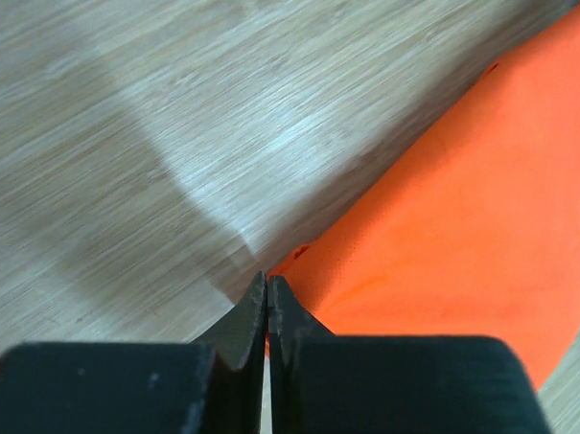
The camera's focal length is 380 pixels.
[request] left or right of the jaws: the orange cloth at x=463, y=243
[reply] Right.
[request] What's the distance from my viewpoint to the orange cloth?
[reply] 0.188 m.
